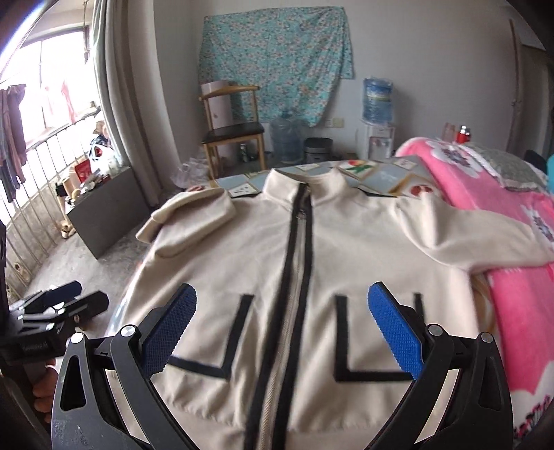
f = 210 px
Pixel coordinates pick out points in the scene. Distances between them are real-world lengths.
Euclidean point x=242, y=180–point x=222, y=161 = 1.3 metres
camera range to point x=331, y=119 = 1.7 metres
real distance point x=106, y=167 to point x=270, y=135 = 1.4 metres
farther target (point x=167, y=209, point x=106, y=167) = point x=106, y=167
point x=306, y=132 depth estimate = 1.8 metres
